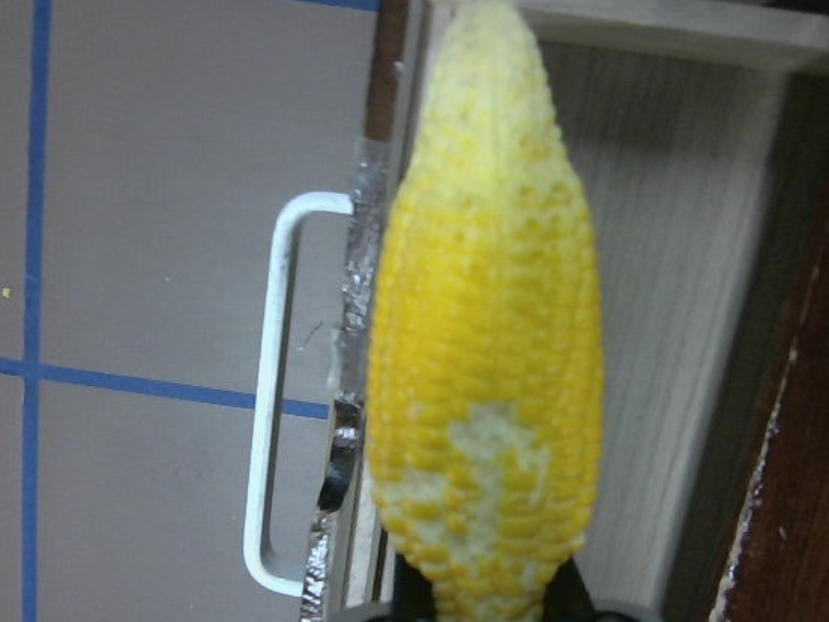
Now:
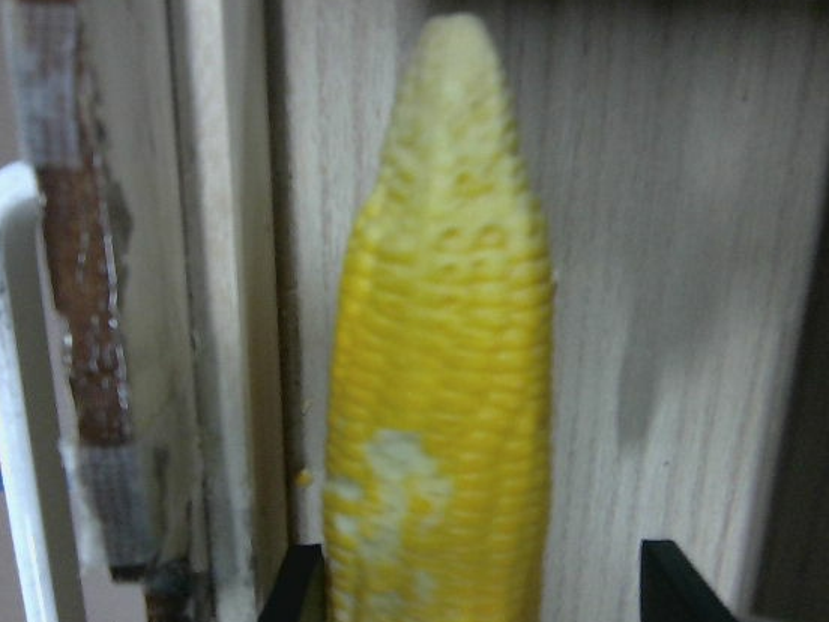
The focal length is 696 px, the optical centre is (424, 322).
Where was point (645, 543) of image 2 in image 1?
on the gripper
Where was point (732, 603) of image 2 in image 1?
[675, 530]
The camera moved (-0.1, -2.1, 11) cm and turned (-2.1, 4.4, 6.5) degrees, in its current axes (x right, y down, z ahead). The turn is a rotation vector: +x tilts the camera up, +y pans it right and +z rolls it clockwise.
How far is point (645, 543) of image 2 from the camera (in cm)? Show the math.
In image 1: it moves with the camera, so can't triangulate
Estimated depth ≈ 14.8 cm
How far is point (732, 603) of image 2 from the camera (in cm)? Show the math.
In image 1: (675, 530)
Lens distortion: small
Without the rotation = (675, 530) rotated by (2.1, -4.4, -6.5) degrees = (634, 472)
Disparity in y = 472 - 603 = -131 px
Pixels from centre = 472 - 322 = 150 px
Depth = (focal length × move down - pixels from centre × move ahead) / disparity = (696 × (-2.1) - 150 × 11) / (-131) = (-1461.6 - 1650) / (-131) = -3111.6 / (-131) = 23.8 cm
